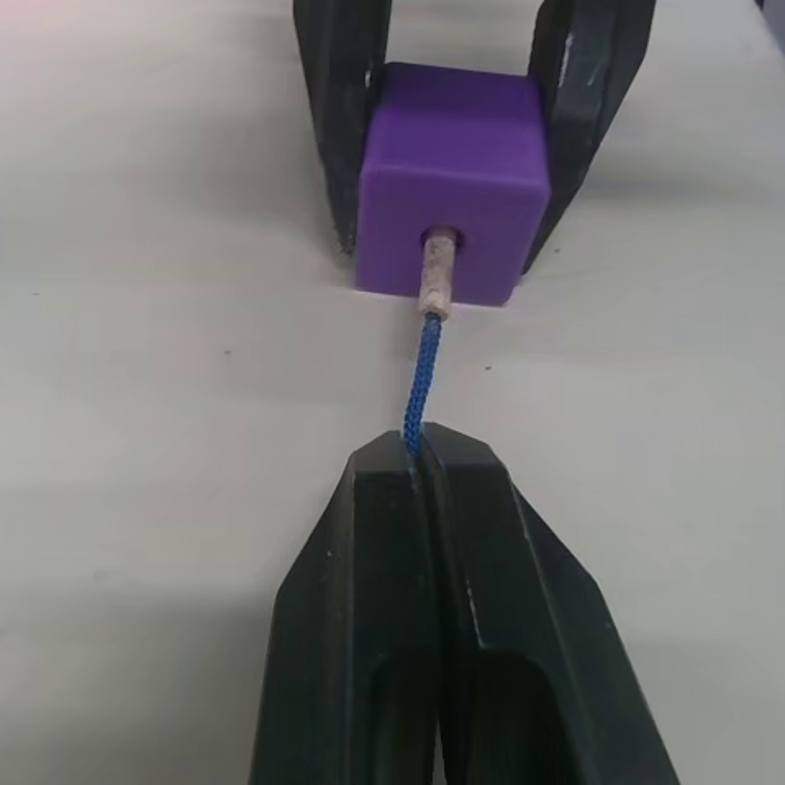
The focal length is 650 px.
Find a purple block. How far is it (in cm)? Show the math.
Pixel: (456, 158)
Edge pixels: (361, 175), (548, 195)
Size in pixels = √((548 − 361)² + (195 − 175)²) = 188 px
Real size ≈ 3.0 cm
Distance = focal length × real size / size in pixels = 650 × 3.0 / 188 = 10.4 cm
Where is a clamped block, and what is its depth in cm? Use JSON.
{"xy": [397, 122], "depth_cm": 10.8}
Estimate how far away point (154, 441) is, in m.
0.109
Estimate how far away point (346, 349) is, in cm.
12.0
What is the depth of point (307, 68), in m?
0.112
